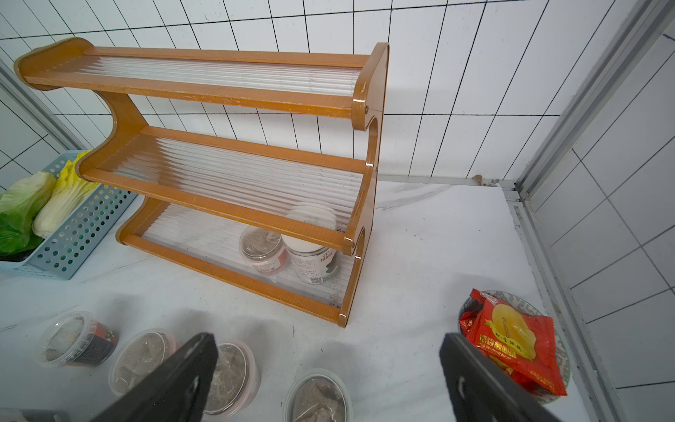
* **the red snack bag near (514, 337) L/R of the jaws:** Right
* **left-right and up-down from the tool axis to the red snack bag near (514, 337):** Right: 0.223 m, then down: 0.165 m
